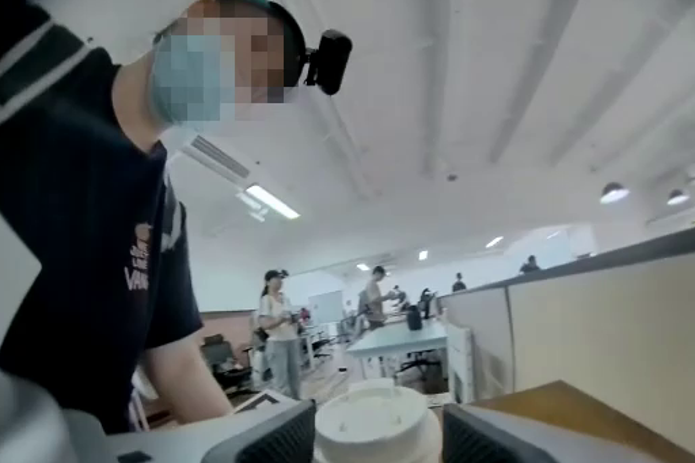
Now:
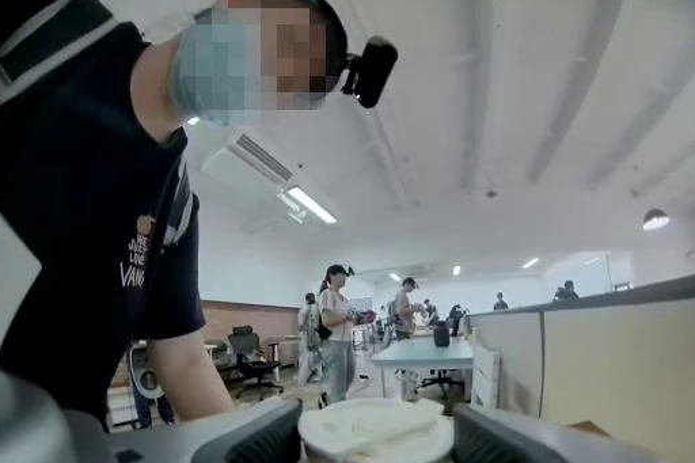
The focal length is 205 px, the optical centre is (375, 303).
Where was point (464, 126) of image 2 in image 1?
[422, 114]
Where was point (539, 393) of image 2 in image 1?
[511, 361]
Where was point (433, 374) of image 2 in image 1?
[410, 357]
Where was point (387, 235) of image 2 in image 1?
[351, 226]
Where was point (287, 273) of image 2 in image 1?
[249, 275]
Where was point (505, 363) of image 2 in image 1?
[477, 338]
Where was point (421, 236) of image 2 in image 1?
[385, 225]
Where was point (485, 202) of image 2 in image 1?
[445, 186]
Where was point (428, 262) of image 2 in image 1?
[393, 250]
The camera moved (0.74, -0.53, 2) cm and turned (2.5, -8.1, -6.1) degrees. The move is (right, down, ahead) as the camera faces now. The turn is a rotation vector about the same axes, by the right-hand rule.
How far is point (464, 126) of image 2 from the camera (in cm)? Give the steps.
In image 1: (422, 114)
Lens distortion: too large to triangulate
Depth ≈ 219.6 cm
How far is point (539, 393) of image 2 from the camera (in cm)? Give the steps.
In image 1: (511, 361)
Lens distortion: too large to triangulate
Depth ≈ 57.6 cm
